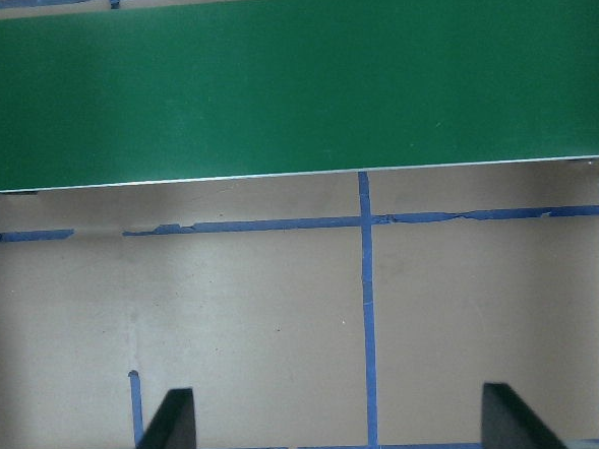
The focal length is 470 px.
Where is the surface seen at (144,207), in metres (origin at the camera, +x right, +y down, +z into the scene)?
(-0.158, -0.017, 0.484)

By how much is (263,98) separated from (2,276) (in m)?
0.34

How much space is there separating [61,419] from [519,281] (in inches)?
19.55

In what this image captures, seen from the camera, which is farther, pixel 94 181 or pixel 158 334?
pixel 158 334

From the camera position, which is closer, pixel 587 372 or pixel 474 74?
pixel 474 74

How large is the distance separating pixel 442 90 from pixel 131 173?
0.27m

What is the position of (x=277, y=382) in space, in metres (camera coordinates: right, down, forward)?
(-0.023, 0.164, 0.490)

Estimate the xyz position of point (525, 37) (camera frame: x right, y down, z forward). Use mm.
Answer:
(187, -156, 391)

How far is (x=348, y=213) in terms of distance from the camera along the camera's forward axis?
1.561 ft

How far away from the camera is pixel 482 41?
0.39 metres

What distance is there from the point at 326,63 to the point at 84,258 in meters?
0.31

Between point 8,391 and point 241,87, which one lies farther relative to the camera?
point 8,391

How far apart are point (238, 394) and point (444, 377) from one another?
21.3 centimetres

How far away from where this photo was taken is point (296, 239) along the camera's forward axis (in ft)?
1.57

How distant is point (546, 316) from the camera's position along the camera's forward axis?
474 mm

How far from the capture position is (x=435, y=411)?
0.48m

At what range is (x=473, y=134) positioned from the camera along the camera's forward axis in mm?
396

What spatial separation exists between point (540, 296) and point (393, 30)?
296 mm

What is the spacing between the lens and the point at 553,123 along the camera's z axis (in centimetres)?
39.3

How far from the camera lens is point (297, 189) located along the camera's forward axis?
1.564ft

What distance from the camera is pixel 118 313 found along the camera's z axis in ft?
1.61
